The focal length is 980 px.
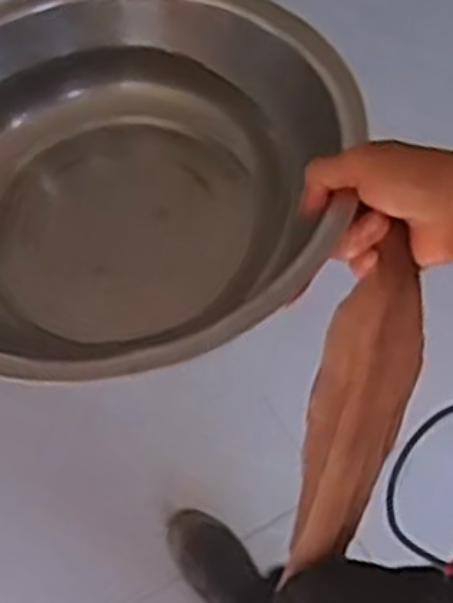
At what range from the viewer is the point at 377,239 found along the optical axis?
55.0 cm

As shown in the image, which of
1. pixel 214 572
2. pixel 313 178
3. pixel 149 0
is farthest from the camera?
pixel 214 572

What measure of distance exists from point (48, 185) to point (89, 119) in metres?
0.056

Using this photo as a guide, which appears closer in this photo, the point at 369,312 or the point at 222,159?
the point at 369,312

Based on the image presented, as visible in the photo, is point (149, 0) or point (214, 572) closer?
point (149, 0)

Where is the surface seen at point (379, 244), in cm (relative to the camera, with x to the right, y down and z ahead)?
(8.3, -3.2, 55.1)

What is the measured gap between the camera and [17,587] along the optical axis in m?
1.344

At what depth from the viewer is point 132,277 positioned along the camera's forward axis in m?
0.646

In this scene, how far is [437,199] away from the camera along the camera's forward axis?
518 mm

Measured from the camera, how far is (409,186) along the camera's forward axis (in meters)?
0.520

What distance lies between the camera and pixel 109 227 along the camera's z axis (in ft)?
2.179

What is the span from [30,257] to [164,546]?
0.797 m

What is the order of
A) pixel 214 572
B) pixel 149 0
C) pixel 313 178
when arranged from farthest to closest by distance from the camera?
pixel 214 572
pixel 149 0
pixel 313 178

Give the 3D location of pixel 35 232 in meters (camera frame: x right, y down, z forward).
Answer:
(-0.135, -0.048, 0.685)

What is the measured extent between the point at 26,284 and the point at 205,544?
752 mm

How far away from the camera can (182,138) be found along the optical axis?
2.267ft

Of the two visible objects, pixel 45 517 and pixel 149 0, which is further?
pixel 45 517

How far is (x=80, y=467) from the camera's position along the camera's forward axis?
4.658 ft

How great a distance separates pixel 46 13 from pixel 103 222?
15.4 centimetres

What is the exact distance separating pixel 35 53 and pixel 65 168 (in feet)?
0.281

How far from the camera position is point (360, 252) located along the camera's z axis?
56.2 cm

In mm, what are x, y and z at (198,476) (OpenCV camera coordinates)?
(-42, 243, 1432)

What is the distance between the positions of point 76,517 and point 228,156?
0.848 metres
